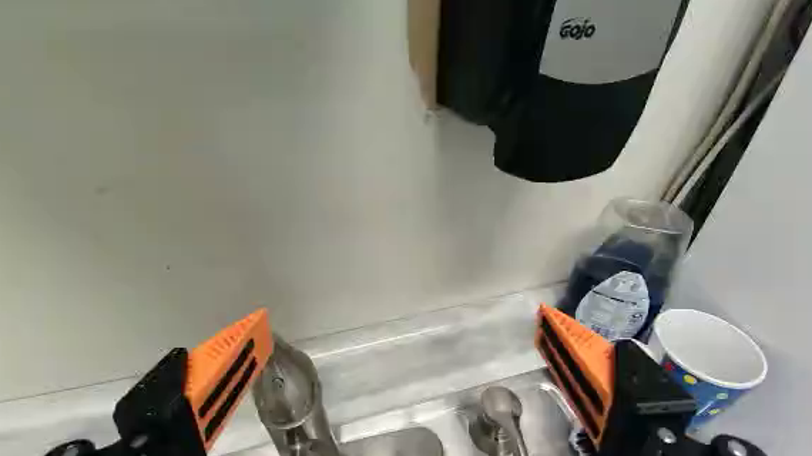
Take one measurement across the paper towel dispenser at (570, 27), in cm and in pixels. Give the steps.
True size ≈ 13.3 cm
Endpoints: (440, 20), (673, 33)
Apparent size = √((673 − 440)² + (33 − 20)²) = 233 px
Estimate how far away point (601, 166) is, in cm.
22.0
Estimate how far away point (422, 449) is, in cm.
36.9
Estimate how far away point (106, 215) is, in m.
0.244
